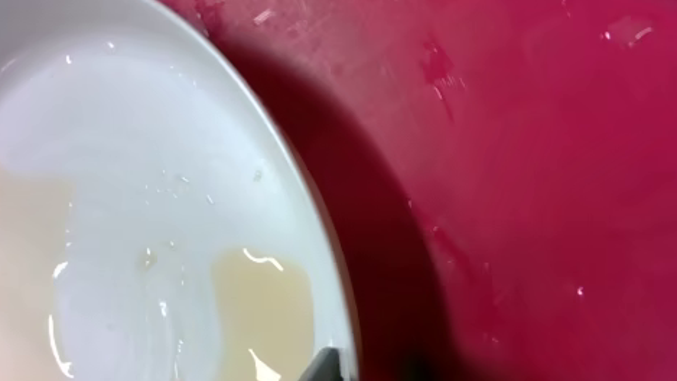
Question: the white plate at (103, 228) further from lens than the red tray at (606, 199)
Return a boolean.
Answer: True

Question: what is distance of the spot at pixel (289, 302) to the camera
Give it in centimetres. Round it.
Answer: The camera is 11 cm from the spot at pixel (289, 302).

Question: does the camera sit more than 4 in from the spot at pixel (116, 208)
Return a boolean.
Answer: True

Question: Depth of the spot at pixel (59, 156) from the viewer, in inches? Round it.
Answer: Looks like 6 in.

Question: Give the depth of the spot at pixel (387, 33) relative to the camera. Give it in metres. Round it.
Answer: I'd estimate 0.10 m.

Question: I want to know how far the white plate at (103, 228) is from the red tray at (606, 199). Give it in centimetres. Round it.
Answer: They're about 13 cm apart.

